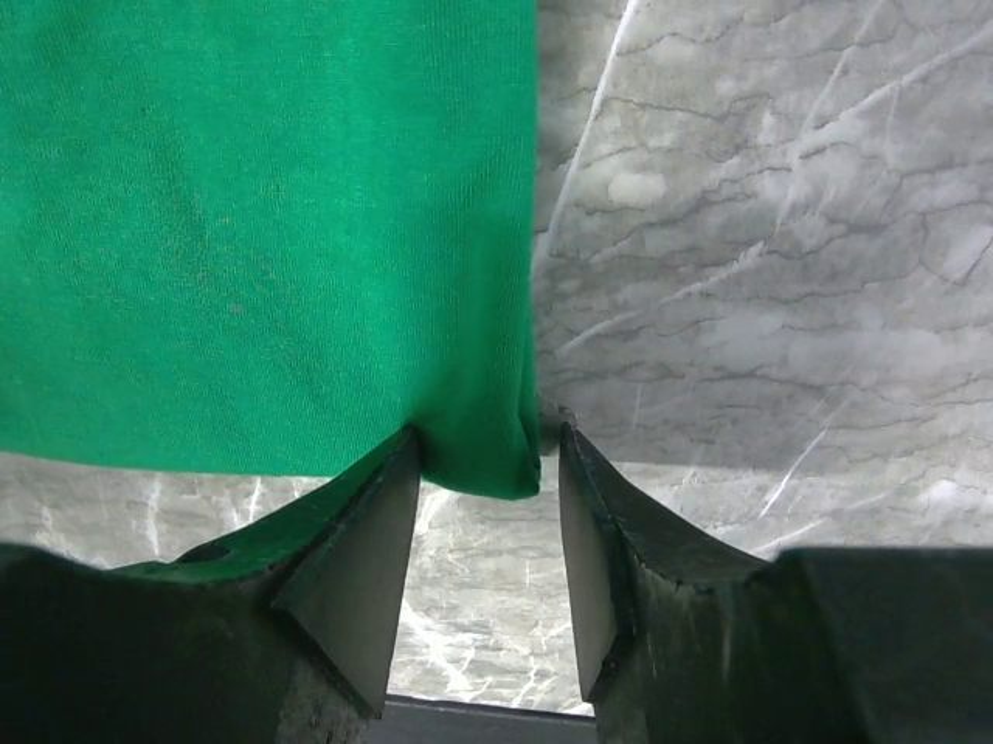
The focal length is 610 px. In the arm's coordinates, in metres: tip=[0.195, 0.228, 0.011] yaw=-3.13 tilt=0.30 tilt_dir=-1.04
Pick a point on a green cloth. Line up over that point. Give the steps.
Green cloth: pixel (267, 200)
Going straight down, the gripper lands at: (486, 445)
Error right in the picture ≈ -0.043 m
Error up in the picture ≈ 0.059 m
Picture right, in the arm's axes = (cos(yaw), sin(yaw)) = (cos(-3.13), sin(-3.13)) = (-1.000, -0.012)
Picture up, in the arm's axes = (-sin(yaw), cos(yaw)) = (0.012, -1.000)
Move = error right * picture right + error up * picture up = -0.043 * (-1.000, -0.012) + 0.059 * (0.012, -1.000) = (0.044, -0.058) m
Target = tip + move = (0.195, 0.228) + (0.044, -0.058) = (0.239, 0.170) m
Length of the move = sqrt(0.044^2 + (-0.058)^2) = 0.073 m
Already lined up (within 0.02 m)? 0.073 >= 0.02, so no
